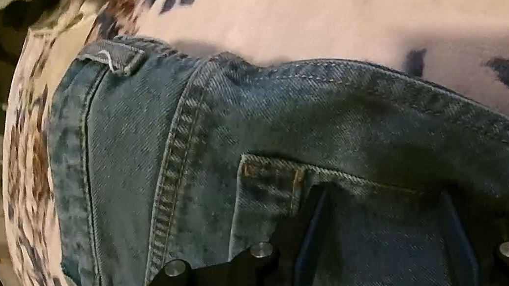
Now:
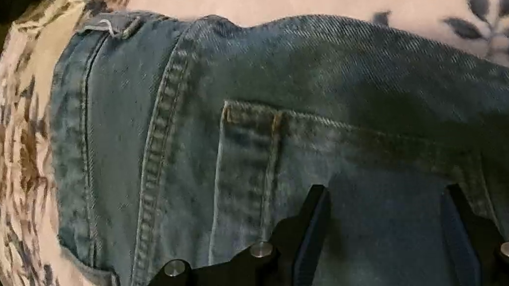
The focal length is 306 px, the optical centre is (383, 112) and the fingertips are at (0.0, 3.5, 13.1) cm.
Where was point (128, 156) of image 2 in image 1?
[135, 203]
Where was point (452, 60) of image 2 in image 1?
[494, 129]
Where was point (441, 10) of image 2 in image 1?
[485, 46]
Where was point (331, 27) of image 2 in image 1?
[360, 80]
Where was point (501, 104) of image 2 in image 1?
out of view
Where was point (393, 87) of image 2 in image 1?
[426, 153]
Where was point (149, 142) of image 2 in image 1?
[158, 193]
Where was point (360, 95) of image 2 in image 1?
[390, 154]
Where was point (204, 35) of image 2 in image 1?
[215, 83]
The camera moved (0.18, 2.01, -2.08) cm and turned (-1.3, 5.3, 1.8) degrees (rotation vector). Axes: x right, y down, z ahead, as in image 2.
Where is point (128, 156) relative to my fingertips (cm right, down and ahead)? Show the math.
Same point in image 1: (135, 203)
Lens distortion: too large to triangulate
Estimated depth ≈ 11.9 cm
Right of the camera ≈ -13.6 cm
Down from the camera ≈ 2.4 cm
Offset = (right, down, depth) - fingertips = (-13.6, 2.4, 11.9) - (0.0, 3.5, 13.1) = (-13.6, -1.1, -1.2) cm
Between the fingers? no
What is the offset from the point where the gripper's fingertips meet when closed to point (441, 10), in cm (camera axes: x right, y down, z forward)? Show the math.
Same point in image 1: (485, 46)
Lens distortion: too large to triangulate
Estimated depth ≈ 16.0 cm
Right of the camera ≈ 3.2 cm
Down from the camera ≈ -5.7 cm
Offset = (right, down, depth) - fingertips = (3.2, -5.7, 16.0) - (0.0, 3.5, 13.1) = (3.2, -9.2, 2.9) cm
Between the fingers? no
